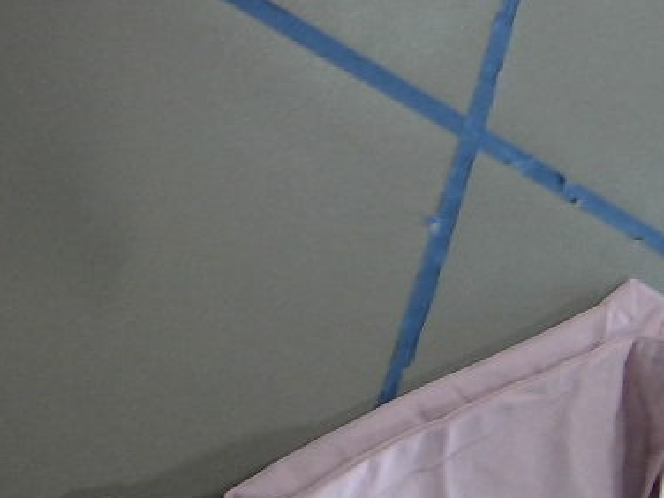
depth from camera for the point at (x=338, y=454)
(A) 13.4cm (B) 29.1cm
(B)
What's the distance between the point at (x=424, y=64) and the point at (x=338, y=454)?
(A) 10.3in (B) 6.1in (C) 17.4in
(B)
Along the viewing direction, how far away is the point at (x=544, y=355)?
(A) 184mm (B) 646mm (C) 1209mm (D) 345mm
(D)
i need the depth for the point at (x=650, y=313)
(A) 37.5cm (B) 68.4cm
(A)
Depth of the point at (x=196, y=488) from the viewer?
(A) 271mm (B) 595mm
(A)
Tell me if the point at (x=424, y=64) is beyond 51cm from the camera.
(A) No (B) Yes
(A)
